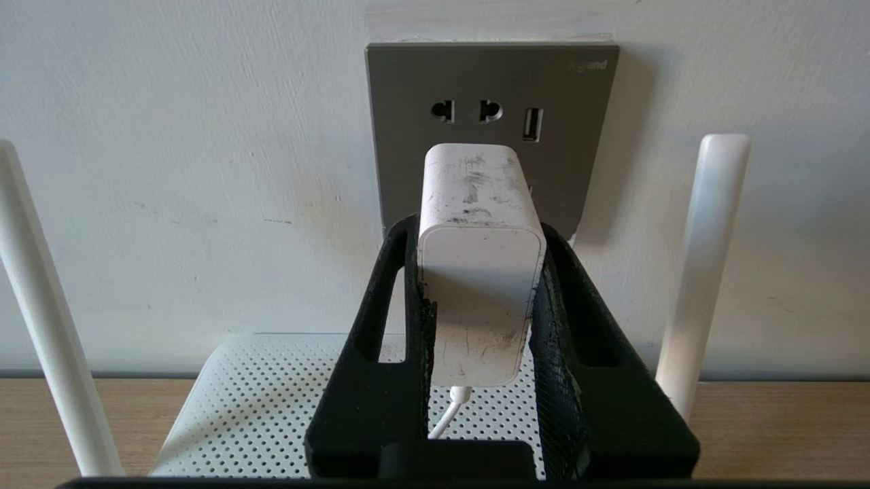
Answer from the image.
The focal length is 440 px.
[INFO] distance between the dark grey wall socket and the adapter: 4 inches
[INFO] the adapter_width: 1 inch
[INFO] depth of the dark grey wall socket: 7 inches
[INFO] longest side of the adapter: 3 inches
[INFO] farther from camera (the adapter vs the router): The router
